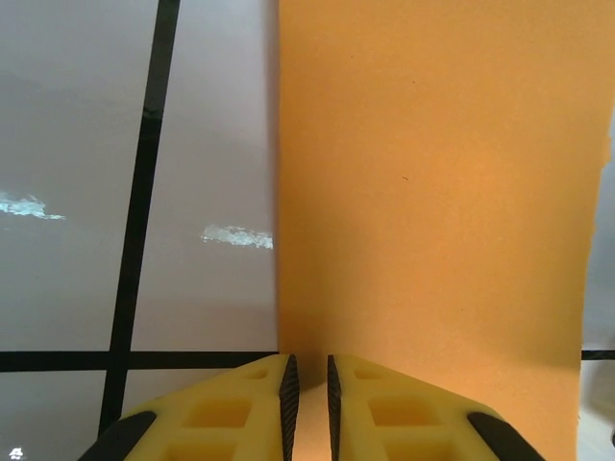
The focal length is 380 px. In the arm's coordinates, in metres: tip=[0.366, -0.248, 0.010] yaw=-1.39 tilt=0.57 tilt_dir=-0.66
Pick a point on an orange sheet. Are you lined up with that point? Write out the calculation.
Orange sheet: pixel (445, 122)
Where the gripper would land: (308, 368)
Offset right in the image ≈ 0.039 m
Offset up in the image ≈ 0.063 m
Image right, in the arm's axes = (cos(yaw), sin(yaw)) = (cos(-1.39), sin(-1.39)) = (0.180, -0.984)
Image up, in the arm's axes = (-sin(yaw), cos(yaw)) = (0.984, 0.180)
Move = offset right × image right + offset up × image up = 0.039 × (0.180, -0.984) + 0.063 × (0.984, 0.180) = (0.069, -0.027) m
Goal = tip + move = (0.366, -0.248) + (0.069, -0.027) = (0.435, -0.275) m
Length of the move = √(0.069² + (-0.027)²) = 0.074 m
Lined up (within 0.02 m)? 0.074 ≥ 0.02, so no
